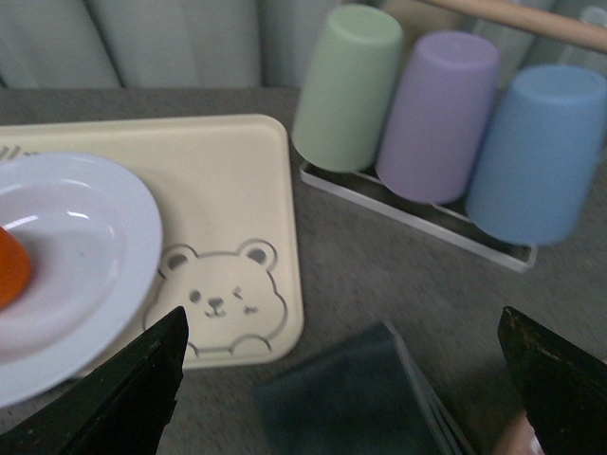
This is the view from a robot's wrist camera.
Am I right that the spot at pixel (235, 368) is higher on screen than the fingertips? No
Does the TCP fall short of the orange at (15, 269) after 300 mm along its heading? No
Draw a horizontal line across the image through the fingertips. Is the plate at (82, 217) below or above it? Above
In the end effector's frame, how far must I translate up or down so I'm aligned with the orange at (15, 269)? Down by 100 mm
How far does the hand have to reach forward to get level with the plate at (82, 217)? 237 mm
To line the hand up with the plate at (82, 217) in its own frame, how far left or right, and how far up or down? Left by 218 mm, down by 96 mm
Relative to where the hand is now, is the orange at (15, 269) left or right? Left
